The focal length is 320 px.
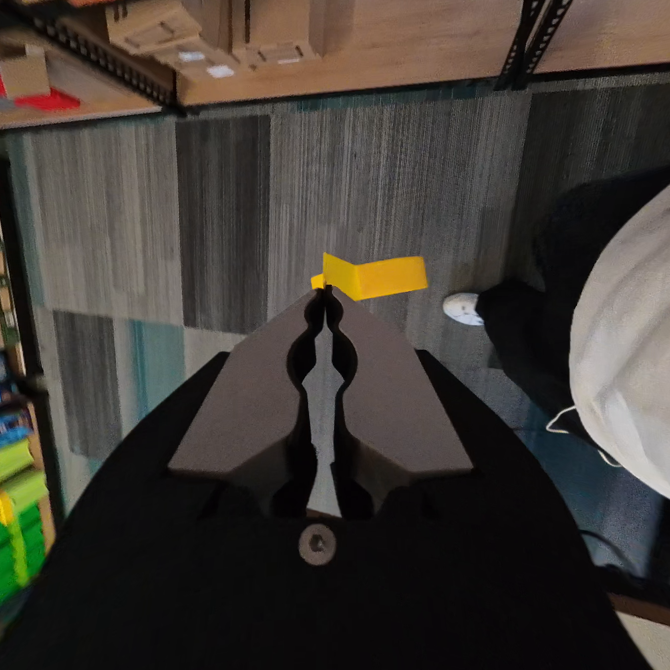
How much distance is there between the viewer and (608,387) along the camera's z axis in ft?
0.97

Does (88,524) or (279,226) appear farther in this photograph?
(279,226)

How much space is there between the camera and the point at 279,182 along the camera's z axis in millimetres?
1284

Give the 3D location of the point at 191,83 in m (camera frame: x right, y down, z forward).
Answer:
(-0.564, -0.982, 1.190)

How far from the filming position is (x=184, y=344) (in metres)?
1.60

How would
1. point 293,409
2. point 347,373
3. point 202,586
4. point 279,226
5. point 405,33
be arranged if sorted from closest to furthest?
point 202,586 < point 293,409 < point 347,373 < point 405,33 < point 279,226

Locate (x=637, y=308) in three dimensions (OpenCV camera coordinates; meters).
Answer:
(0.248, -0.023, 0.272)

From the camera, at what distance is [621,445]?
297mm

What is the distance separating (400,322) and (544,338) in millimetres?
803

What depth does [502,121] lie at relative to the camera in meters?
1.04

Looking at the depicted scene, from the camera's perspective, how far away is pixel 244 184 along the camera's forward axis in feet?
4.35

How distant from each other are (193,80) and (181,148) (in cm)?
27.5

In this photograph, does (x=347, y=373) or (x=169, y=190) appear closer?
(x=347, y=373)

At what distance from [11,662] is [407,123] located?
1.36 m

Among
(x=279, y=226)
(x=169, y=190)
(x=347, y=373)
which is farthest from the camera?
(x=169, y=190)

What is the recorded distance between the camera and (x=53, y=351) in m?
1.87

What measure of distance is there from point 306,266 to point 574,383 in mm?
1110

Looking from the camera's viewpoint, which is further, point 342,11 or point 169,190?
point 169,190

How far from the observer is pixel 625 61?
864 mm

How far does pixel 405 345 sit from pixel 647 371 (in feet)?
0.86

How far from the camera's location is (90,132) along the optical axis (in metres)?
1.47

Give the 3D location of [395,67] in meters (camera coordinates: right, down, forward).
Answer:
(0.189, -0.869, 1.006)

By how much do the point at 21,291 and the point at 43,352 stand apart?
1.229 feet
